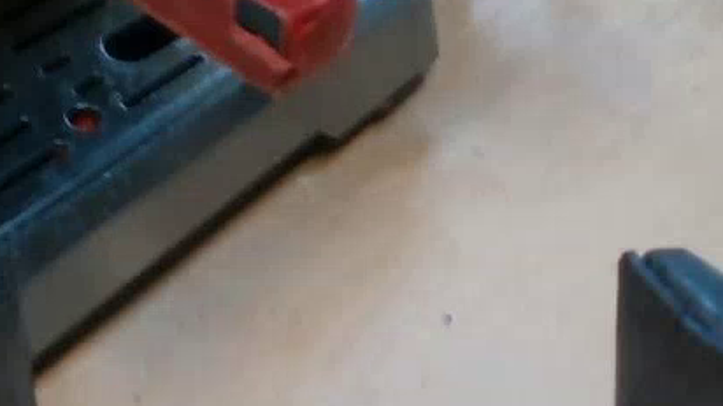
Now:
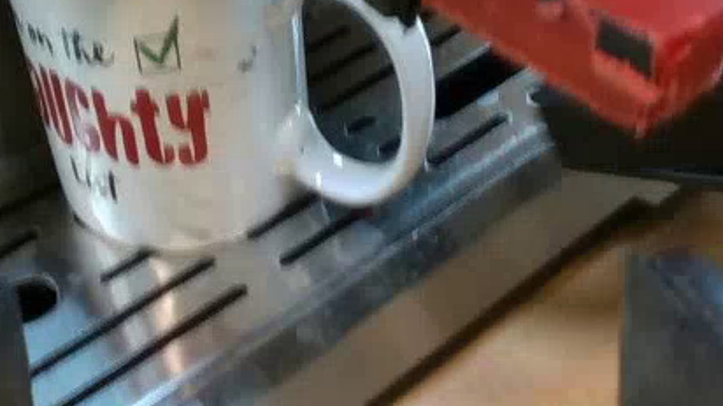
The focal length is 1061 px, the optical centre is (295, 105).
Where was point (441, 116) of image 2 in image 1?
[137, 58]
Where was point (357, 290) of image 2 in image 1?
[47, 230]
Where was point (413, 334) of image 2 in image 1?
[106, 270]
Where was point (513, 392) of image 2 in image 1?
[203, 317]
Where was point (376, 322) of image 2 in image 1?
[67, 261]
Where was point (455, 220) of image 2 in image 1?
[148, 158]
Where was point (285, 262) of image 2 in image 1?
out of view
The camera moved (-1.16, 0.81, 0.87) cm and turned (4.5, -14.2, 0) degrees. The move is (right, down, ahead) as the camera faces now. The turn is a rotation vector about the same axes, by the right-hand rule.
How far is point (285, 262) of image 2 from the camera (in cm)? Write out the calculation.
Match in image 1: out of view, so can't triangulate
Estimated depth ≈ 30.7 cm
